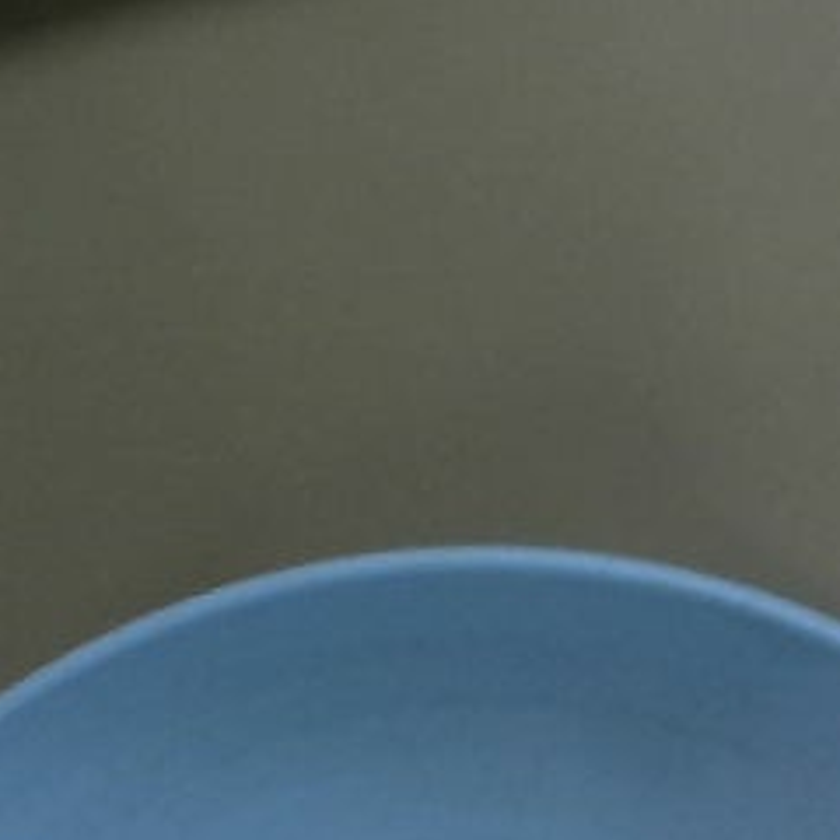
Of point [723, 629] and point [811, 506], point [723, 629] is higher.
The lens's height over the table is 0.24 m.
